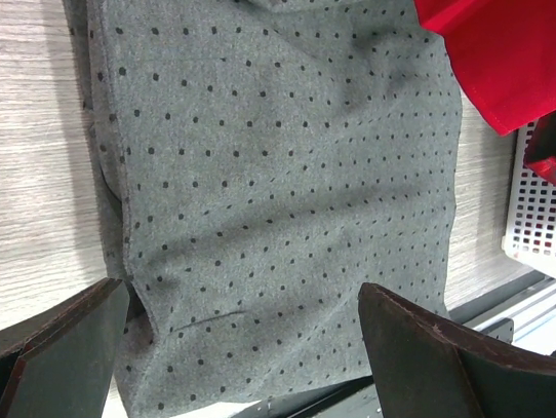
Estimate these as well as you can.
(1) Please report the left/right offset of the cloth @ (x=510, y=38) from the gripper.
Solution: 0.162 m right
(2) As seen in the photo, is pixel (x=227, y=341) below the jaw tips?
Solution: yes
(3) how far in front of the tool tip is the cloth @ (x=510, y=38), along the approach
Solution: approximately 0.164 m
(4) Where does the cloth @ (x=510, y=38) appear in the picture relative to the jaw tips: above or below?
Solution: above
